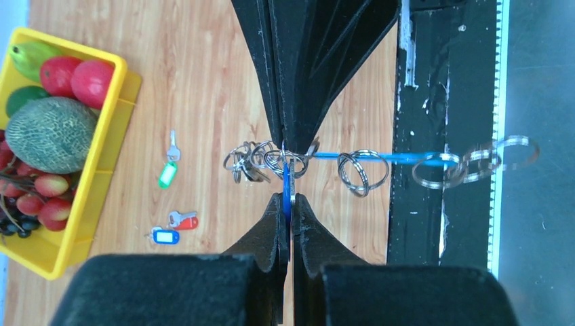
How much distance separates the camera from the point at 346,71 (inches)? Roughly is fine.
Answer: Looks like 5 inches.
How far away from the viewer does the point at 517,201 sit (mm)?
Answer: Roughly 356 millimeters from the viewpoint.
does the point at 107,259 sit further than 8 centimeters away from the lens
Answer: No.
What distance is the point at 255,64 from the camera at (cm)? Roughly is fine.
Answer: Maybe 12 centimeters.
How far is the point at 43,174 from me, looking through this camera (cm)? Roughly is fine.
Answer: About 47 centimeters.
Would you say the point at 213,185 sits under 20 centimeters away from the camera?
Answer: No.
